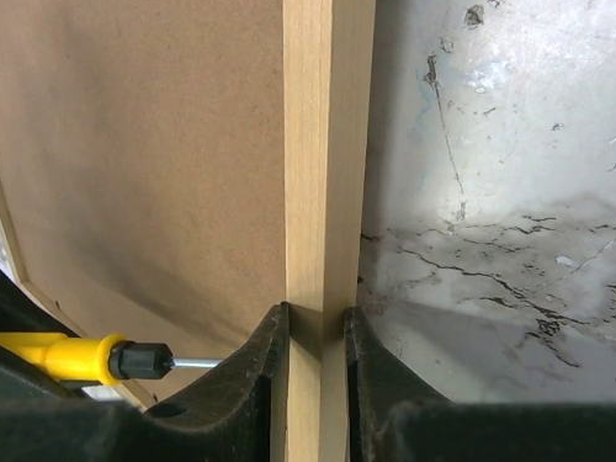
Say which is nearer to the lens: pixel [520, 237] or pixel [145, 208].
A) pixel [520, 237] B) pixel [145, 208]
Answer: A)
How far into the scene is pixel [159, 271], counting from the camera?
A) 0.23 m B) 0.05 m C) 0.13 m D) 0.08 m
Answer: A)
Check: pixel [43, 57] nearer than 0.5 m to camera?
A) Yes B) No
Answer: A)
